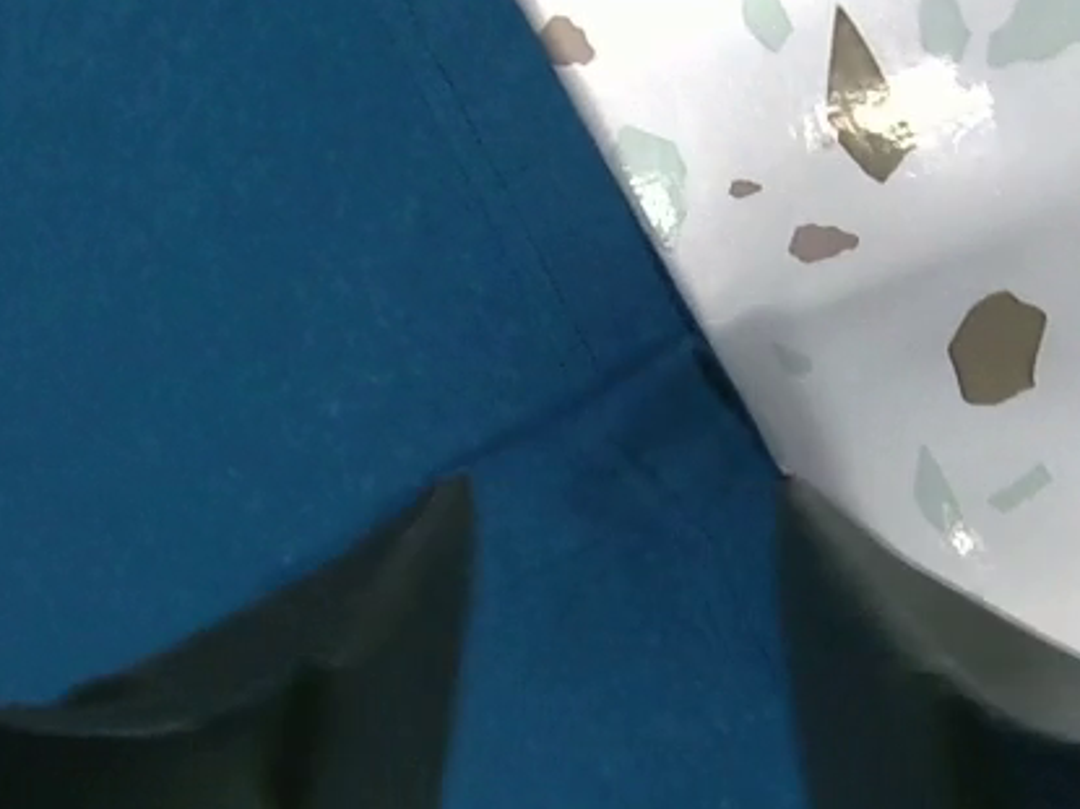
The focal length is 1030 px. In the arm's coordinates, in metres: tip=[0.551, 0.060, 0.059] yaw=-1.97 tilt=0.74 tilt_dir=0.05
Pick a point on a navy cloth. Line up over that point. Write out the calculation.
Navy cloth: at (206, 230)
Spot straight below the gripper: (705, 430)
Gap right in the picture ~ -0.109 m
Gap up in the picture ~ 0.033 m
Picture right, in the arm's axes = (cos(yaw), sin(yaw)) = (cos(-1.97), sin(-1.97)) = (-0.389, -0.921)
Picture up, in the arm's axes = (-sin(yaw), cos(yaw)) = (0.921, -0.389)
Move = gap right * picture right + gap up * picture up = -0.109 * (-0.389, -0.921) + 0.033 * (0.921, -0.389) = (0.073, 0.088) m
Goal = tip + move = (0.551, 0.060) + (0.073, 0.088) = (0.624, 0.148) m
Distance to move = sqrt(0.073**2 + 0.088**2) = 0.114 m
Lined up already (within 0.02 m)? 0.114 >= 0.02, so no
